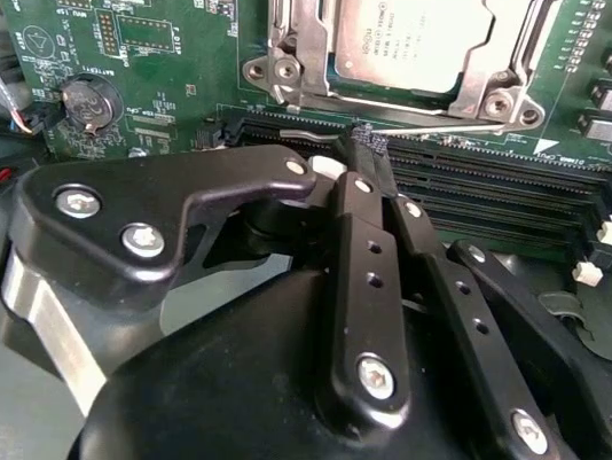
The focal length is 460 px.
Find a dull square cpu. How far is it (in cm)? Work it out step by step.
Location: (417, 14)
Opposite edges: (341, 3), (490, 22)
Size in pixels = sqrt((490 - 341)^2 + (22 - 3)^2) = 150 px
Real size ≈ 4.3 cm
Depth = focal length * real size / size in pixels = 460 * 4.3 / 150 = 13.2 cm
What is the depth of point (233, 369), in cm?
6.3
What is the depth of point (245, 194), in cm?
9.9
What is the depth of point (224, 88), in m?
0.166
